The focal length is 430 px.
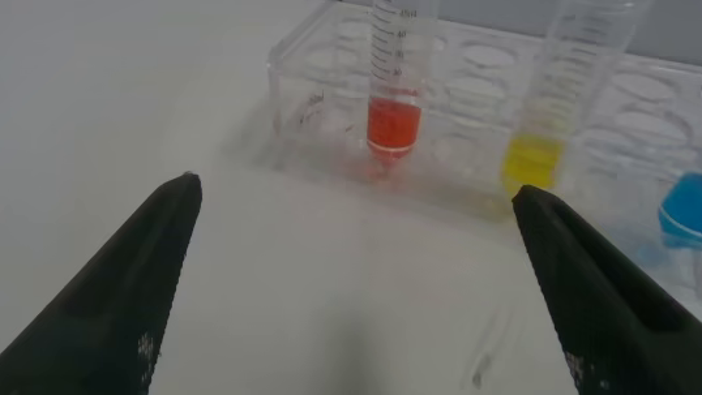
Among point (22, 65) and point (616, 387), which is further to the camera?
point (22, 65)

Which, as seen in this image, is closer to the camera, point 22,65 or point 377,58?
point 377,58

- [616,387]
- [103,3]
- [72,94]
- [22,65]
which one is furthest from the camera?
[103,3]

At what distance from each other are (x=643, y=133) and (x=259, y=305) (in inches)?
10.80

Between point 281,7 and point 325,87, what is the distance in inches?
6.57

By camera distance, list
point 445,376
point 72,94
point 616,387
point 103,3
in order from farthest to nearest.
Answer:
point 103,3
point 72,94
point 445,376
point 616,387

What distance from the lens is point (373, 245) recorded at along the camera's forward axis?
0.732 ft

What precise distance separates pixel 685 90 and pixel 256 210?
1.133 ft

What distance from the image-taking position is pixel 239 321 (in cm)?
18.8

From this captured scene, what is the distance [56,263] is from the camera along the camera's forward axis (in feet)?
0.67

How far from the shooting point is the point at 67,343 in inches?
2.60

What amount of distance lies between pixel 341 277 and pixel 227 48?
0.26 m

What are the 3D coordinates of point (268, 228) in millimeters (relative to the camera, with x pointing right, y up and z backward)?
(-45, -17, -227)

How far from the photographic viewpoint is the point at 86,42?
37.4 centimetres

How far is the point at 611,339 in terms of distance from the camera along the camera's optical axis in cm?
8.2

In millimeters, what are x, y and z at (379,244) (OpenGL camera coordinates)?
(14, -25, -224)

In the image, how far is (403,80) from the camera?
0.21m

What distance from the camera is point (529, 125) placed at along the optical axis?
8.02 inches

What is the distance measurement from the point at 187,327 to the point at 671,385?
17.2 cm

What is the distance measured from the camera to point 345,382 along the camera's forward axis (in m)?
0.17

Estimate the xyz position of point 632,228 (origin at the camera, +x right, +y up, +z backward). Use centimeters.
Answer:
(14.4, -1.6, -22.6)

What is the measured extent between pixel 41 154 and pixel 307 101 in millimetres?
183

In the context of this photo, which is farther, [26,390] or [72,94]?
[72,94]
